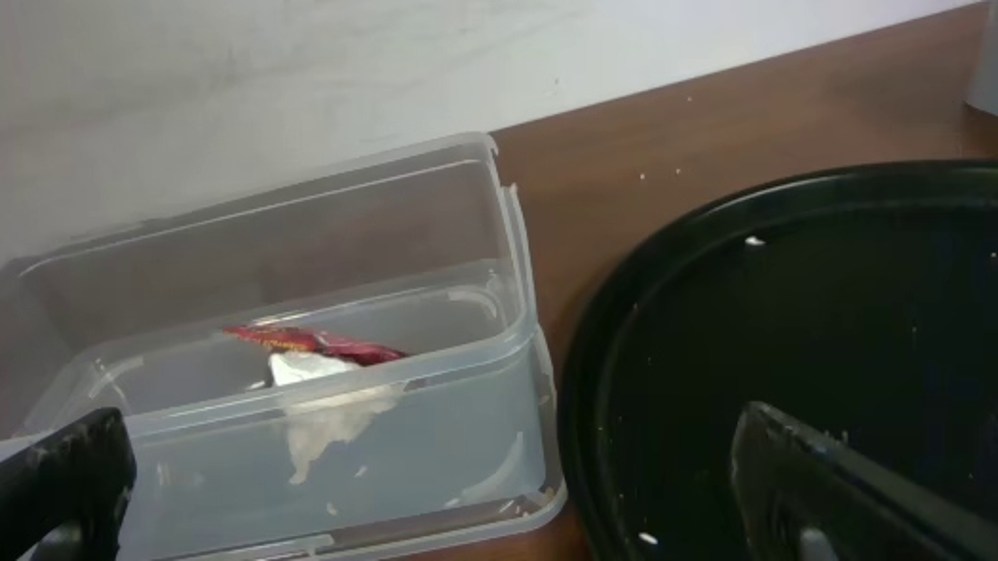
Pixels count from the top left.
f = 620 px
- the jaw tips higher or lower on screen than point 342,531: Higher.
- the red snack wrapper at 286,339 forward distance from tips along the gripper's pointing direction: 21.1 cm.
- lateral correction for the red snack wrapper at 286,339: Left.
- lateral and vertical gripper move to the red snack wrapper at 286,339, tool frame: 8.4 cm left / 14.1 cm down.
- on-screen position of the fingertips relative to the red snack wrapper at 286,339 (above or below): Below.
